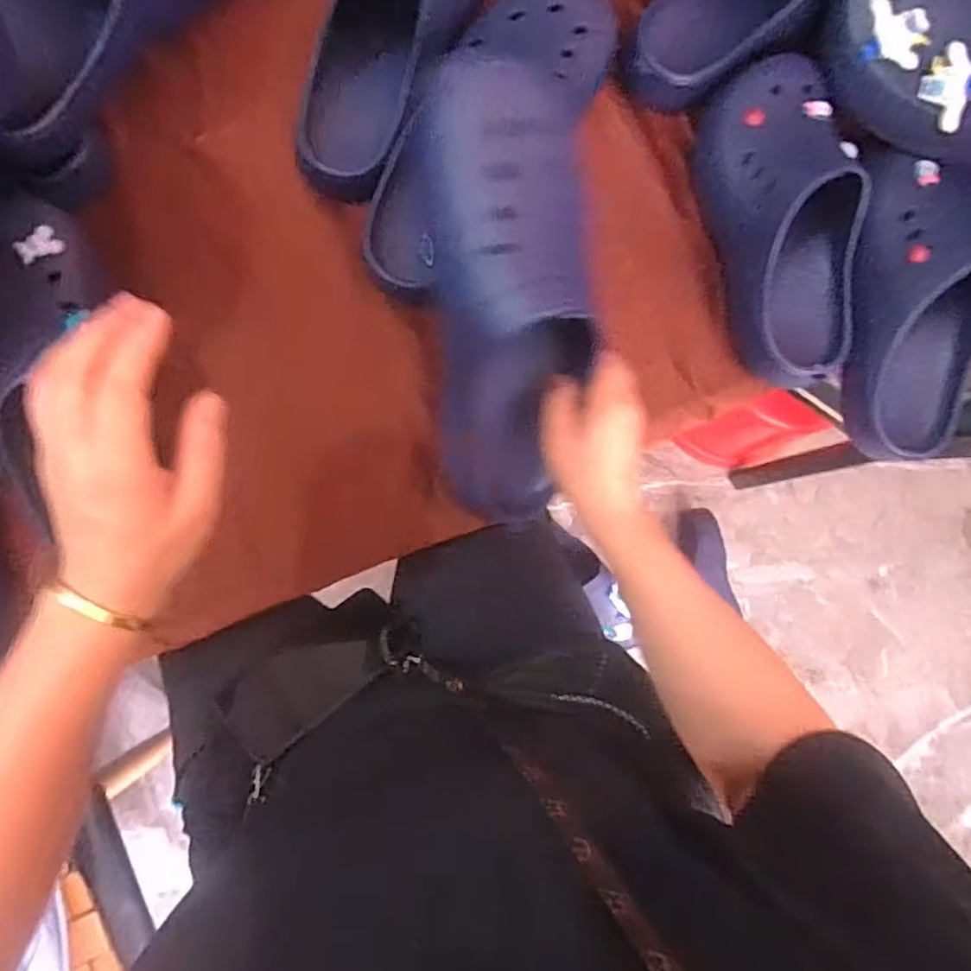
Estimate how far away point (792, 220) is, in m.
0.498
